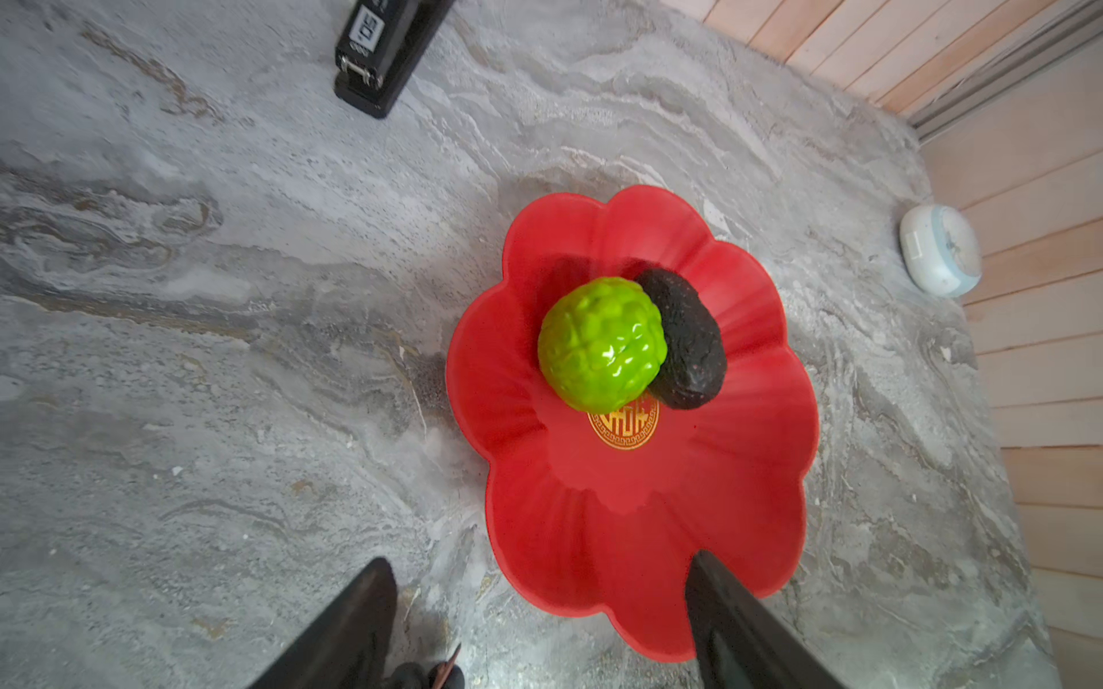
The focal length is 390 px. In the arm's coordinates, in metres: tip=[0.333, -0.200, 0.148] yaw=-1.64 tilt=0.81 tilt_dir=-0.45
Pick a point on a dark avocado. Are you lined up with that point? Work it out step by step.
Dark avocado: at (687, 383)
Going straight down, the gripper lands at: (447, 517)
Offset right in the image ≈ 0.131 m
Offset up in the image ≈ 0.071 m
Image right, in the arm's axes = (cos(yaw), sin(yaw)) = (cos(-1.64), sin(-1.64)) = (-0.069, -0.998)
Image up, in the arm's axes = (-sin(yaw), cos(yaw)) = (0.998, -0.069)
Move = offset right · image right + offset up · image up = 0.131 · (-0.069, -0.998) + 0.071 · (0.998, -0.069) = (0.062, -0.136) m
Target = tip + move = (0.333, -0.200) + (0.062, -0.136) = (0.395, -0.336) m
Distance to move = √(0.062² + (-0.136)²) = 0.149 m
Lined up (within 0.02 m)? 0.149 ≥ 0.02, so no
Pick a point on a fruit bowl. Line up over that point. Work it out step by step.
Fruit bowl: at (626, 489)
Going straight down, the gripper lands at: (447, 517)
Offset right in the image ≈ 0.116 m
Offset up in the image ≈ 0.012 m
Image right, in the arm's axes = (cos(yaw), sin(yaw)) = (cos(-1.64), sin(-1.64)) = (-0.069, -0.998)
Image up, in the arm's axes = (-sin(yaw), cos(yaw)) = (0.998, -0.069)
Move = offset right · image right + offset up · image up = 0.116 · (-0.069, -0.998) + 0.012 · (0.998, -0.069) = (0.004, -0.117) m
Target = tip + move = (0.333, -0.200) + (0.004, -0.117) = (0.337, -0.317) m
Distance to move = √(0.004² + (-0.117)²) = 0.117 m
Lined up before the move (within 0.02 m)? 0.117 ≥ 0.02, so no
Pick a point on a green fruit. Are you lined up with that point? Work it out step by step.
Green fruit: at (599, 345)
Going straight down, the gripper lands at: (447, 517)
Offset right in the image ≈ 0.060 m
Offset up in the image ≈ 0.080 m
Image right, in the arm's axes = (cos(yaw), sin(yaw)) = (cos(-1.64), sin(-1.64)) = (-0.069, -0.998)
Image up, in the arm's axes = (-sin(yaw), cos(yaw)) = (0.998, -0.069)
Move = offset right · image right + offset up · image up = 0.060 · (-0.069, -0.998) + 0.080 · (0.998, -0.069) = (0.076, -0.065) m
Target = tip + move = (0.333, -0.200) + (0.076, -0.065) = (0.409, -0.265) m
Distance to move = √(0.076² + (-0.065)²) = 0.100 m
Lined up (within 0.02 m)? 0.100 ≥ 0.02, so no
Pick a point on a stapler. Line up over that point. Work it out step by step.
Stapler: at (388, 32)
Going straight down, the gripper lands at: (447, 517)
Offset right in the image ≈ -0.056 m
Offset up in the image ≈ 0.251 m
Image right, in the arm's axes = (cos(yaw), sin(yaw)) = (cos(-1.64), sin(-1.64)) = (-0.069, -0.998)
Image up, in the arm's axes = (-sin(yaw), cos(yaw)) = (0.998, -0.069)
Move = offset right · image right + offset up · image up = -0.056 · (-0.069, -0.998) + 0.251 · (0.998, -0.069) = (0.254, 0.039) m
Target = tip + move = (0.333, -0.200) + (0.254, 0.039) = (0.587, -0.161) m
Distance to move = √(0.254² + 0.039²) = 0.257 m
Lined up before the move (within 0.02 m)? 0.257 ≥ 0.02, so no
